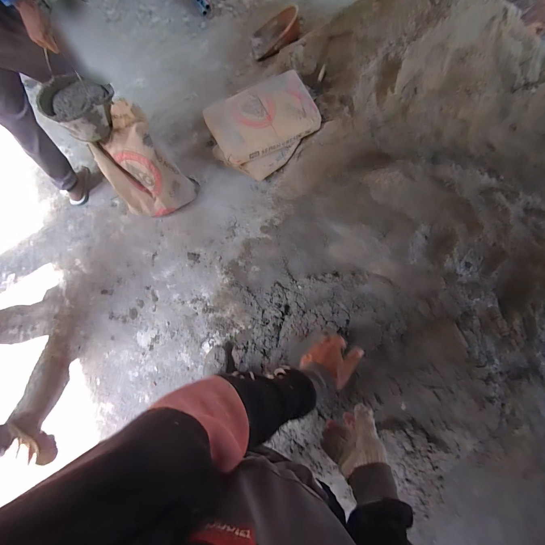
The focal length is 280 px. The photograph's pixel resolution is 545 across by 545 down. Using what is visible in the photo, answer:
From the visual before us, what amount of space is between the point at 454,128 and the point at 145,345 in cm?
221.9

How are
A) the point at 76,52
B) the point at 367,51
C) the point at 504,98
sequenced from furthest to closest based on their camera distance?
the point at 76,52 → the point at 504,98 → the point at 367,51

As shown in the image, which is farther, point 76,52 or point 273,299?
point 76,52

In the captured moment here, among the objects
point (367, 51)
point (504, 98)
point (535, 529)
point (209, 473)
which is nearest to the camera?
point (209, 473)

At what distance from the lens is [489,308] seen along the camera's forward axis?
1.390 m

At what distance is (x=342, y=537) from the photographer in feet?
0.937

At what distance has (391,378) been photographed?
1294 millimetres

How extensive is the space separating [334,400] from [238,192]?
1219mm

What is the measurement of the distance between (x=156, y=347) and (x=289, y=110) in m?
1.381

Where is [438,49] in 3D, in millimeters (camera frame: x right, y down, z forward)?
(919, -1235, 1535)

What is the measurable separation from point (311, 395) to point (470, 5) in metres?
2.077

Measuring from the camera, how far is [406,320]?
1378mm

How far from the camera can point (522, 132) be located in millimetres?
1832

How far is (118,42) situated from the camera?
2115 millimetres

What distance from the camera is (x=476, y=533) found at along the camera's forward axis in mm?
1141

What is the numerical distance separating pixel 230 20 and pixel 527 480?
339.8 cm

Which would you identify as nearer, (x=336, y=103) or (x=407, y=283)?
(x=407, y=283)

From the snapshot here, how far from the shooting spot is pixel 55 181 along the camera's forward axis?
1.425 m

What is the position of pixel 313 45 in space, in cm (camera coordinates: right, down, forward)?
(25.2, -138.1, 168.6)

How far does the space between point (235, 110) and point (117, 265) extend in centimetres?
104.5

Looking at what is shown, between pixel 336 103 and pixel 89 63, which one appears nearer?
pixel 336 103

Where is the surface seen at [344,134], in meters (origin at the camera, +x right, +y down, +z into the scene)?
(0.425, -0.815, 1.641)

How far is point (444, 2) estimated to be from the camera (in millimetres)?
1394
